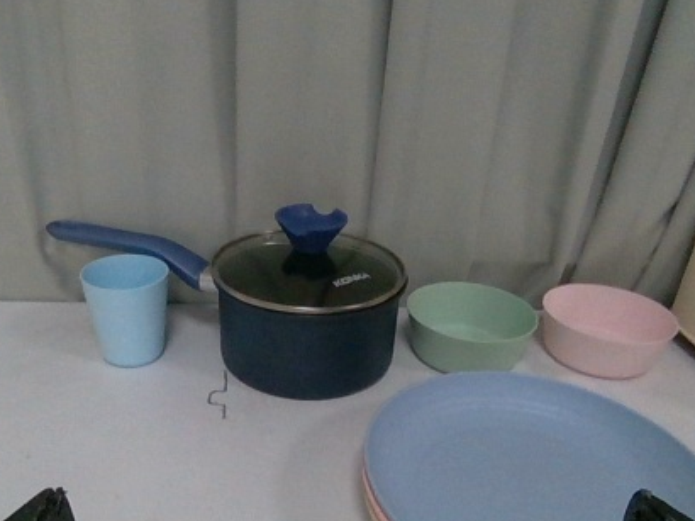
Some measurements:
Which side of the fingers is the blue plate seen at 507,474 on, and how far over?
158 mm right

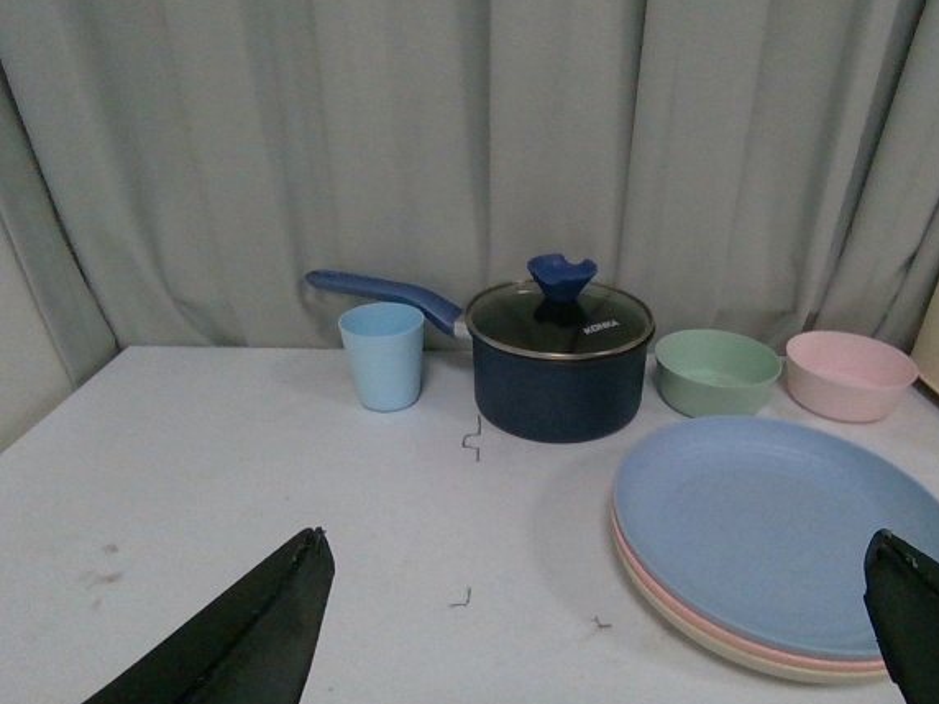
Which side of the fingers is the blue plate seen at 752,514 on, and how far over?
158 mm right

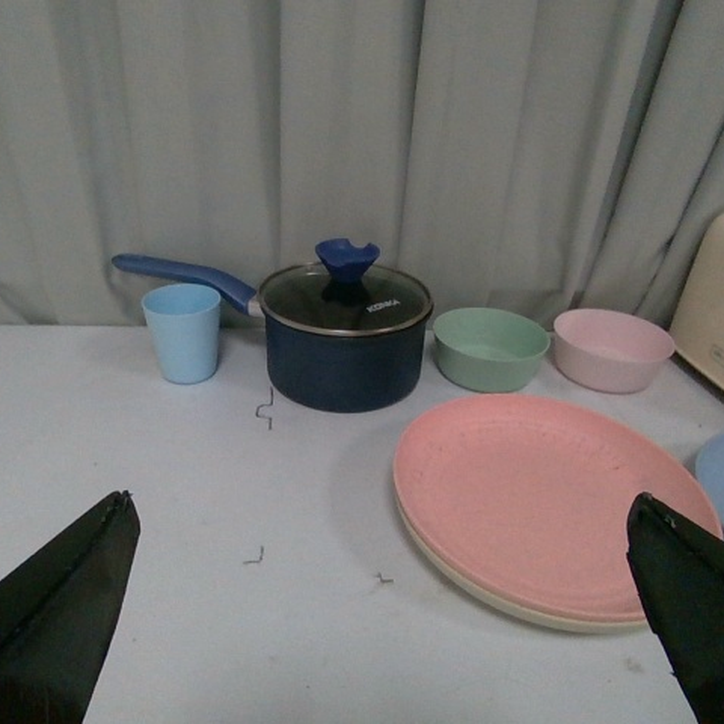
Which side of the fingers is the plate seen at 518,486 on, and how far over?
152 mm right

